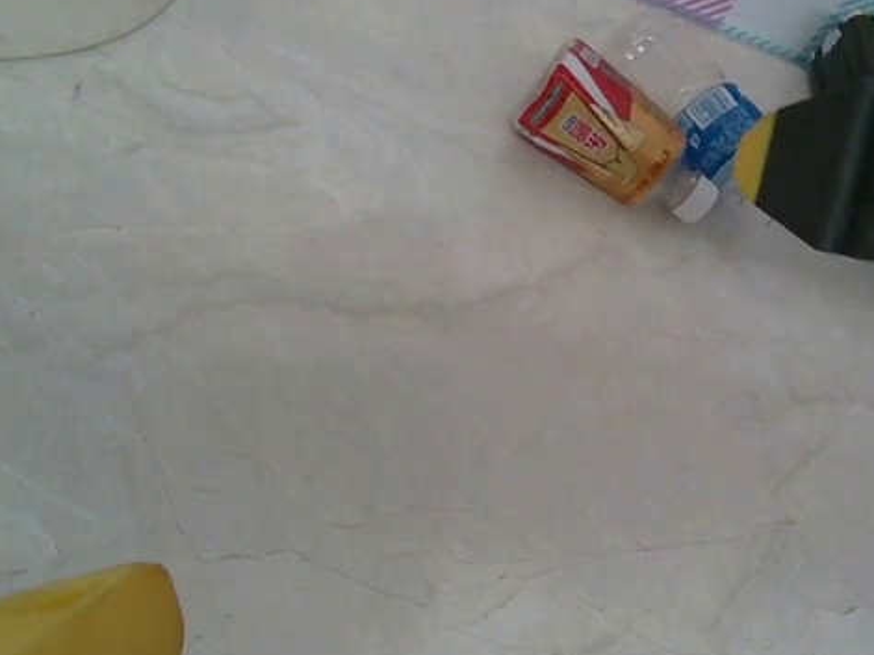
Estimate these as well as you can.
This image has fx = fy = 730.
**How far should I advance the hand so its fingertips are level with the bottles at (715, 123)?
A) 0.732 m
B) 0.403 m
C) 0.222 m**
B

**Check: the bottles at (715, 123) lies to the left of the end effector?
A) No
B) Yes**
A

